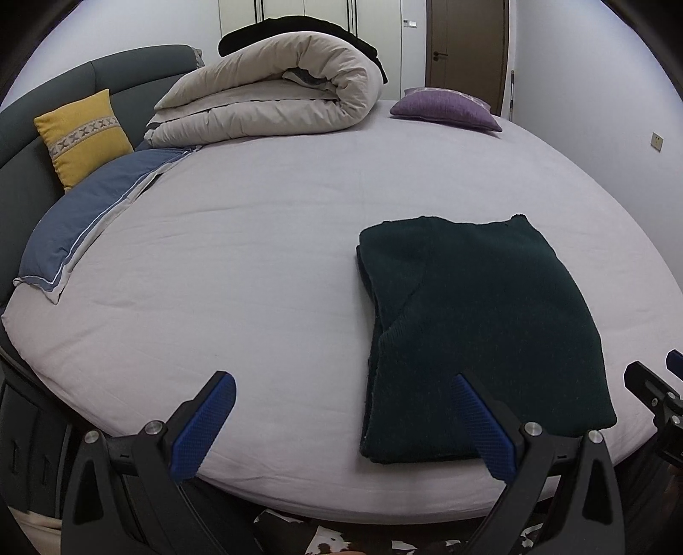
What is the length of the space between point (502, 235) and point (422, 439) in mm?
266

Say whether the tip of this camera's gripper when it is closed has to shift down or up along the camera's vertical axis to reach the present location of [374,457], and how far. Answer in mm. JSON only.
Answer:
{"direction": "down", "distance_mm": 63}

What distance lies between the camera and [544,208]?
15.23 inches

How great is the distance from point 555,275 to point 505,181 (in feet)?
1.147

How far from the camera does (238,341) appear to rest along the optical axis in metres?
0.233

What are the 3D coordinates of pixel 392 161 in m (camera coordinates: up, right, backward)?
(0.288, 0.107, -0.502)

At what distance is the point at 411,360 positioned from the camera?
0.173 meters

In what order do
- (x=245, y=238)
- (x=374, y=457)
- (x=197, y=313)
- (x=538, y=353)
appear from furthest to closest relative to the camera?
(x=245, y=238) > (x=197, y=313) > (x=538, y=353) > (x=374, y=457)

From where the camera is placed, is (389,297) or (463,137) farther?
(463,137)

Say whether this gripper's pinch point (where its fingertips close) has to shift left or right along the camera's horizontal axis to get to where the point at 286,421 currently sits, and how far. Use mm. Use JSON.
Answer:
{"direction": "left", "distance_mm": 44}

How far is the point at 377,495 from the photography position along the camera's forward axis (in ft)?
0.483

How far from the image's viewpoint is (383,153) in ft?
1.774

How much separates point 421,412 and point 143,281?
15.31 inches

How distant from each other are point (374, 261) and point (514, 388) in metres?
0.170

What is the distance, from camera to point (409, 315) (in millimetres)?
198

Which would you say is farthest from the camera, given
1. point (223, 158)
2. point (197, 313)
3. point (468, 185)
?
point (223, 158)

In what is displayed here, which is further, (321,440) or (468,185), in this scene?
(468,185)

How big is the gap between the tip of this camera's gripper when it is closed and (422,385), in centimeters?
6.7

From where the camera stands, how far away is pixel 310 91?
642 mm

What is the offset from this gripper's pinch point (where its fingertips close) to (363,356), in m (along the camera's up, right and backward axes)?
(-0.018, 0.018, -0.089)

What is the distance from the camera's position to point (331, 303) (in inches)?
10.17

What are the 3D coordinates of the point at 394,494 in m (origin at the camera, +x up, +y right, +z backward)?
(-0.144, 0.037, -0.146)

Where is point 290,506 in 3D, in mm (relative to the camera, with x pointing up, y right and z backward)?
(-170, -42, -157)

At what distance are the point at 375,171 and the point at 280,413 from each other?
0.448 m

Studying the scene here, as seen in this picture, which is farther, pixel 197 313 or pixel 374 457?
pixel 197 313

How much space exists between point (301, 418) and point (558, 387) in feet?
0.688

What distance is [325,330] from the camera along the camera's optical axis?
239mm
